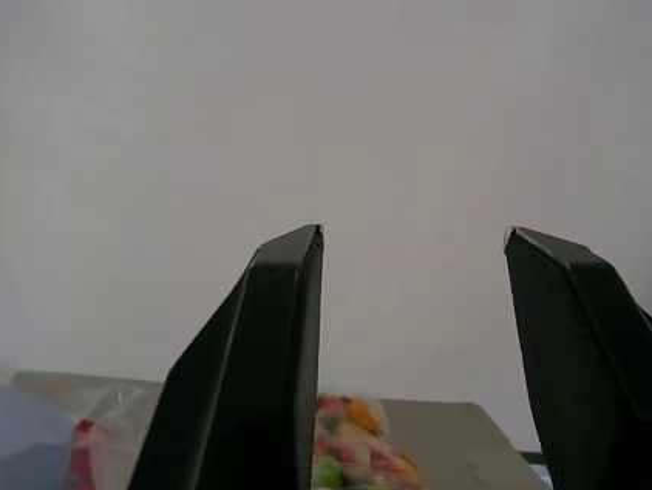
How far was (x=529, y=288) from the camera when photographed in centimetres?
8.8

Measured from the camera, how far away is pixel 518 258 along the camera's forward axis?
9.4 cm

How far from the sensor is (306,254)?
0.081m

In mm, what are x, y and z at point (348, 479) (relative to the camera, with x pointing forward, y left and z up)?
(536, -20, -205)

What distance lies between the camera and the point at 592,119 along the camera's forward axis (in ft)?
2.495

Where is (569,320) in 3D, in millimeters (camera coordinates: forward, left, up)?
(72, -30, -9)

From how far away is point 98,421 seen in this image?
18.15 inches

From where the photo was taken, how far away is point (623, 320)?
6.8cm

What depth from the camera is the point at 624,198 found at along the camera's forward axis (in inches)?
32.32

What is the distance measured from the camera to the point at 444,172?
0.737 m

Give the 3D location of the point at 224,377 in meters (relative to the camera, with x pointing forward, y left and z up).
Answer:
(0.067, 0.011, -0.014)

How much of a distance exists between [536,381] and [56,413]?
316 mm

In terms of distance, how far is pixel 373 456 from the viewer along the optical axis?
1.867 ft
